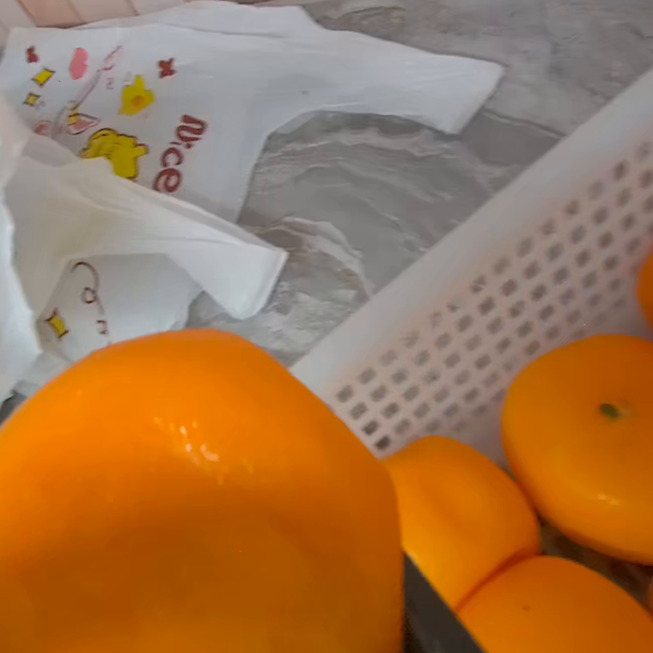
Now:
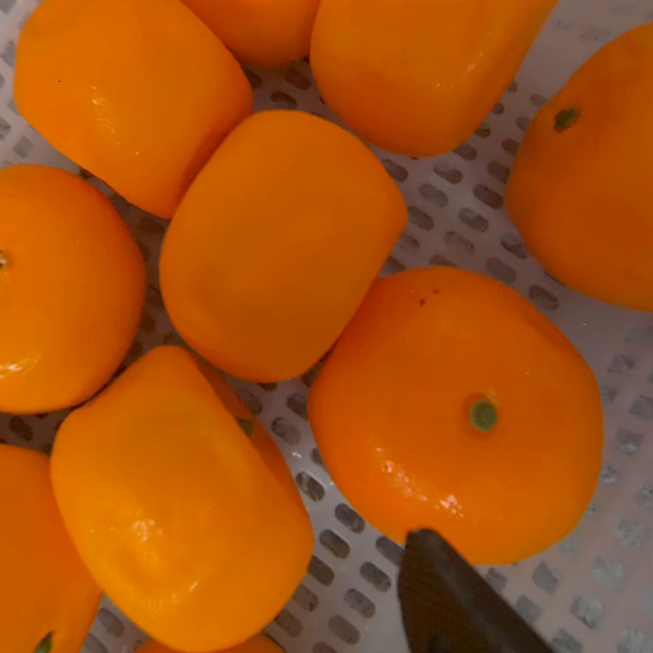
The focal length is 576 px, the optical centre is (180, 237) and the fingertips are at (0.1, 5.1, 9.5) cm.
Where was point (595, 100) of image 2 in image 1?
out of view
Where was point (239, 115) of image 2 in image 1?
out of view
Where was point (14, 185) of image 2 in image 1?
[636, 350]
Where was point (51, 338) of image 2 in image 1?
out of view
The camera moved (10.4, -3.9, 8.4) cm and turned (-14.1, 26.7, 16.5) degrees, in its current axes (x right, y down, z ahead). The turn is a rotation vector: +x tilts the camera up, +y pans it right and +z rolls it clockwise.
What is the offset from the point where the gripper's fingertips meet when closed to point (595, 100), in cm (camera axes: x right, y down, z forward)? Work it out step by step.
Same point in image 1: out of view, so can't triangulate
Depth by eye: about 15.4 cm
Right of the camera: about 11.2 cm
Down from the camera: about -3.4 cm
From the fingertips = (right, down, depth) - fingertips = (11.2, -3.4, 15.4) - (0.1, 5.1, 9.5) = (11.1, -8.5, 5.9) cm
Would the fingertips close on that exact spot? no
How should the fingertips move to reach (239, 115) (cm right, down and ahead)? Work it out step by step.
Same point in image 1: out of view, so can't triangulate
Depth by eye: about 17.6 cm
Right of the camera: about 1.8 cm
Down from the camera: about -3.5 cm
From the fingertips = (right, down, depth) - fingertips = (1.8, -3.5, 17.6) - (0.1, 5.1, 9.5) = (1.7, -8.6, 8.1) cm
Would the fingertips close on that exact spot? no
